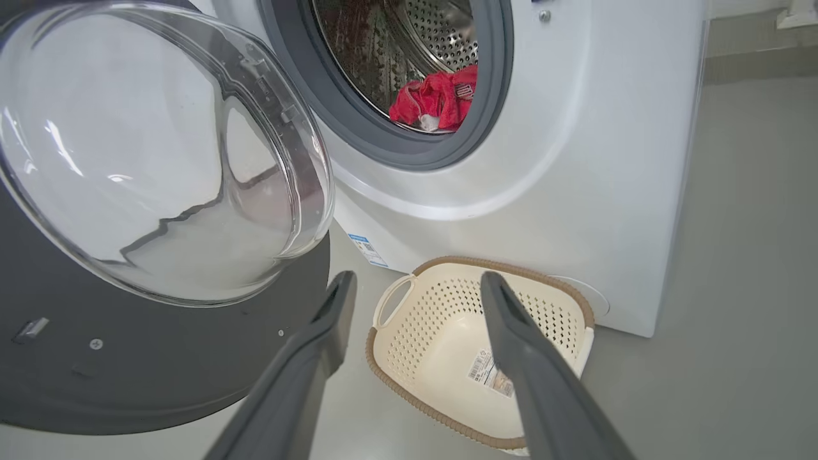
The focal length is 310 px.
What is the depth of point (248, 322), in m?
0.326
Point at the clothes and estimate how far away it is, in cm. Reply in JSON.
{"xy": [440, 95], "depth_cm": 46.2}
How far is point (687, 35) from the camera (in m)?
0.195
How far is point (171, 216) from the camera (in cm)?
23.4
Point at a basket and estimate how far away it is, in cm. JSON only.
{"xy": [409, 395], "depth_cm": 41.4}
